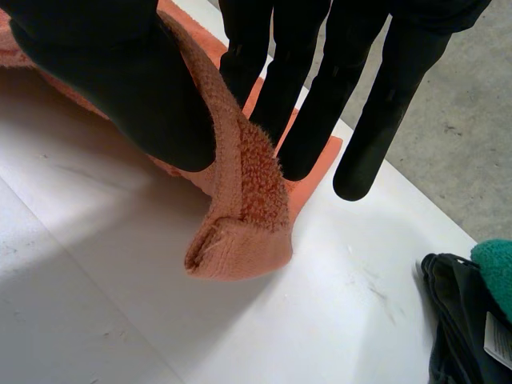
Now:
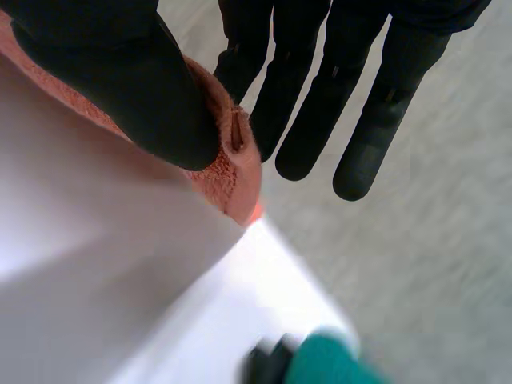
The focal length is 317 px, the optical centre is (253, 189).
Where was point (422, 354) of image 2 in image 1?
out of view
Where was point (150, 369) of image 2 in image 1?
[354, 265]
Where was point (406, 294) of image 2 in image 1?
out of view
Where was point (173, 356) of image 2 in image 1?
[365, 257]
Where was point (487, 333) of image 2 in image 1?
out of view
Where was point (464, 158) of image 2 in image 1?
out of view
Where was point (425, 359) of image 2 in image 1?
out of view
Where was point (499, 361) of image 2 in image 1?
out of view
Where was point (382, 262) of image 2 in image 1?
out of view
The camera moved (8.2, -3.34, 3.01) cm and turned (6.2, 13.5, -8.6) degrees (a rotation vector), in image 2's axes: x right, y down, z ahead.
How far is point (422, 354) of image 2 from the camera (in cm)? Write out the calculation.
Same point in image 1: out of view, so can't triangulate
Estimated depth ~ 51.2 cm
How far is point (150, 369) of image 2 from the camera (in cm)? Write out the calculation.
Same point in image 1: (354, 265)
Lens distortion: small
Corrected for the turn = (354, 265) rotated by (-6.2, -13.5, 8.6) degrees = (264, 307)
Shift in x = 264 - 150 = 114 px
Pixels from centre = 264 - 253 = 11 px
Depth = (focal length * move right - pixels from centre * move ahead) / shift = (317 * 8.2 - 11 * 3.01) / 114 = (2599.4 - 33.11) / 114 = 2566.29 / 114 = 22.5 cm
